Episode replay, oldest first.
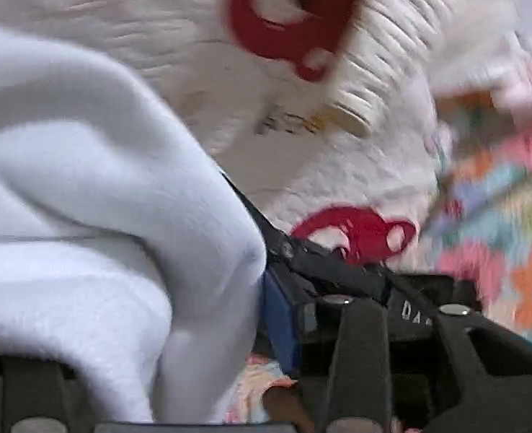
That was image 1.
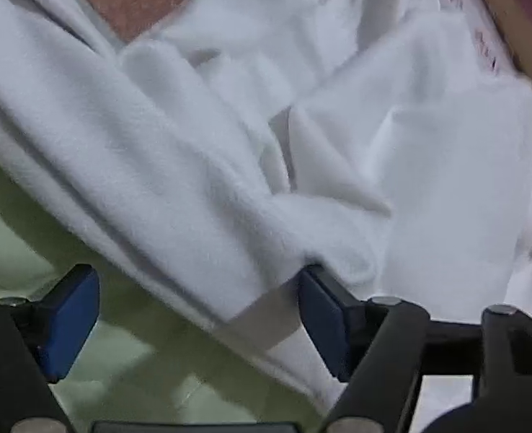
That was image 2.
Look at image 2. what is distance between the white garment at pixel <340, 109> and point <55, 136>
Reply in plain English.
The distance from the white garment at pixel <340, 109> to point <55, 136> is 17.1 centimeters.
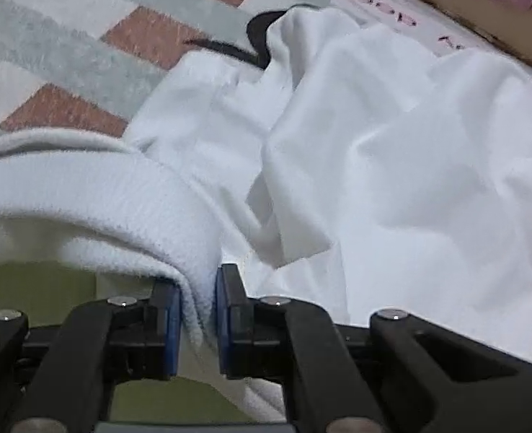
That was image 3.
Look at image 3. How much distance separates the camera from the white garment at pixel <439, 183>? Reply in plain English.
The camera depth at the white garment at pixel <439, 183> is 33.1 centimeters.
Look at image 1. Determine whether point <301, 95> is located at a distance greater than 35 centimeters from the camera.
yes
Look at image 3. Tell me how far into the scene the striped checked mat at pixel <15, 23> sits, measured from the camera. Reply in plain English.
The depth of the striped checked mat at pixel <15, 23> is 35.1 centimeters.
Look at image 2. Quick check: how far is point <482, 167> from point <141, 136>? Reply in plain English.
Point <482, 167> and point <141, 136> are 26.1 centimeters apart.
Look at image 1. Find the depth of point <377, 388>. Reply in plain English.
The z-distance from the camera to point <377, 388> is 7.6 centimeters.
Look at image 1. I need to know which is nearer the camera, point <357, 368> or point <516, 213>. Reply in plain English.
Depth-wise, of point <357, 368> and point <516, 213>, the nearer is point <357, 368>.
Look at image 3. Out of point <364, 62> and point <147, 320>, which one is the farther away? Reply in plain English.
Seen from the camera, of point <364, 62> and point <147, 320> the further one is point <364, 62>.
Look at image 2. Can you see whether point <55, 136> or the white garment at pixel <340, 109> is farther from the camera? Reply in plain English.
Between point <55, 136> and the white garment at pixel <340, 109>, the object deeper in the scene is the white garment at pixel <340, 109>.
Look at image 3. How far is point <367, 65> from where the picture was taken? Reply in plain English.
In camera coordinates, point <367, 65> has a depth of 36.0 centimeters.
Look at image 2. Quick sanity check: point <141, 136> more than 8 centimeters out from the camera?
yes
